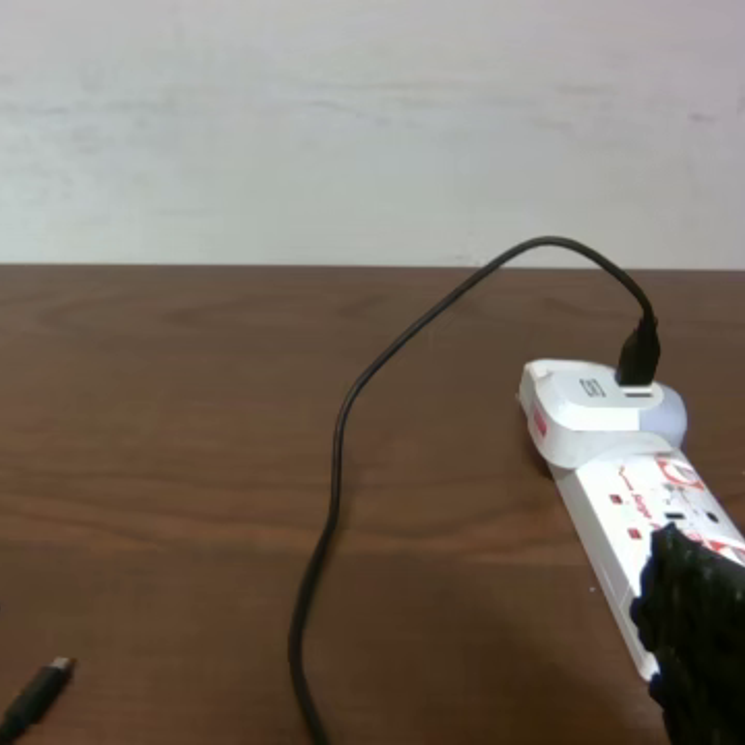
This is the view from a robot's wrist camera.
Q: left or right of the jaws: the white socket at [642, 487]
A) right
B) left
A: A
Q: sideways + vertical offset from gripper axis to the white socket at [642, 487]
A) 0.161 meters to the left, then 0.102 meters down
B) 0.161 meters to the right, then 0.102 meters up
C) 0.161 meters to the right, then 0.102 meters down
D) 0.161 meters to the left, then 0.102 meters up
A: C
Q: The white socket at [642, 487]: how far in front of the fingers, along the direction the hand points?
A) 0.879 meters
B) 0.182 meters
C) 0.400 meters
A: B
